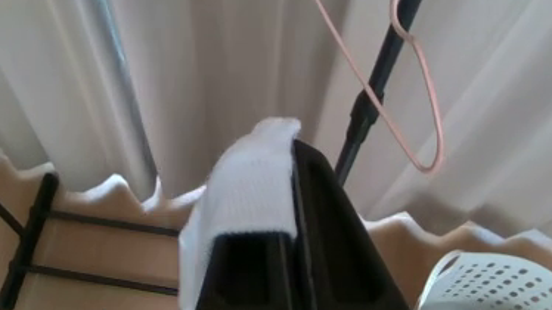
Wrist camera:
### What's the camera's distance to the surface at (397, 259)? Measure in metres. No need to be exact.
1.35 metres

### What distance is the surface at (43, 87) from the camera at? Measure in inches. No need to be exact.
38 inches

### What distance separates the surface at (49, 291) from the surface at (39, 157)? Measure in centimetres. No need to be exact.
37 centimetres

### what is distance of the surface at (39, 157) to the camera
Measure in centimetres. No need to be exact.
131 centimetres

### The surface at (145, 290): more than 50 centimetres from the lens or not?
yes

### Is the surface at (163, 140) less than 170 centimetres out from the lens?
yes

